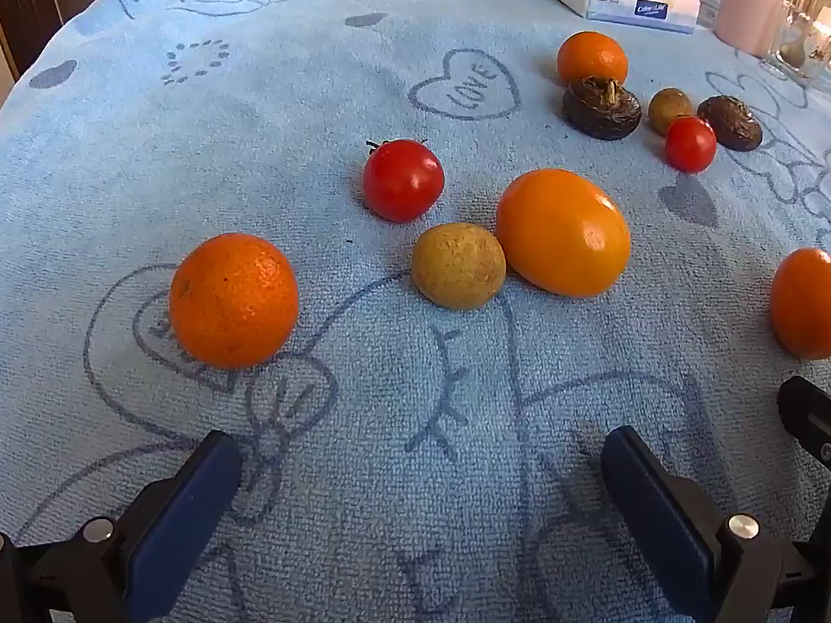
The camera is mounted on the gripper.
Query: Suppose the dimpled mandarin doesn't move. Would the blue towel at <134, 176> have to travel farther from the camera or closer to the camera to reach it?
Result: Closer
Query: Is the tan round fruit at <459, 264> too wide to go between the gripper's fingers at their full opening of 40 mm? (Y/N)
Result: N
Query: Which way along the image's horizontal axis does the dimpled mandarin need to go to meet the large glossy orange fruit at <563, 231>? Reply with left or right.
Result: Right
